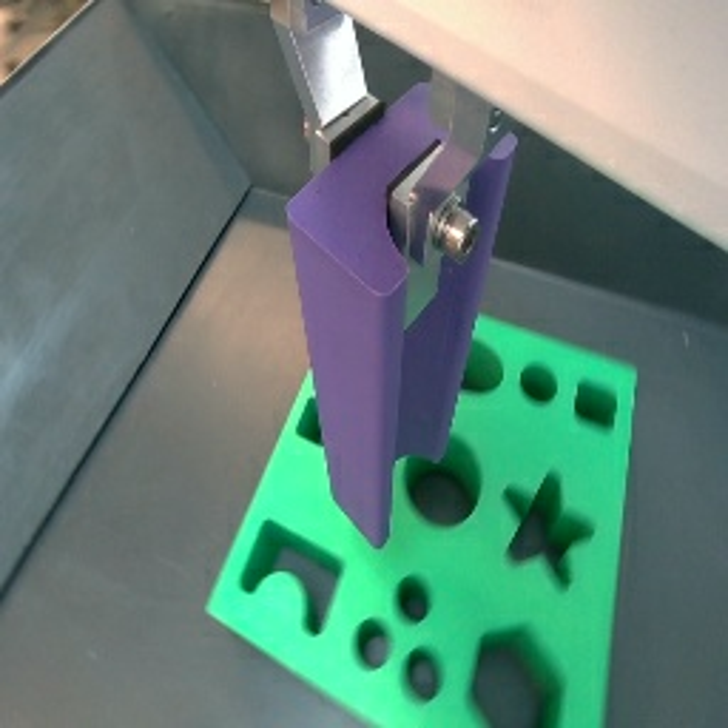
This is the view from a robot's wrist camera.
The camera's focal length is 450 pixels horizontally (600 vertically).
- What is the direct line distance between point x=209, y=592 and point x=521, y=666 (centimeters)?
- 22.8 centimeters
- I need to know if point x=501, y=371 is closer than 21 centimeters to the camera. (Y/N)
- N
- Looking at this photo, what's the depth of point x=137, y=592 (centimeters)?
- 34.4 centimeters
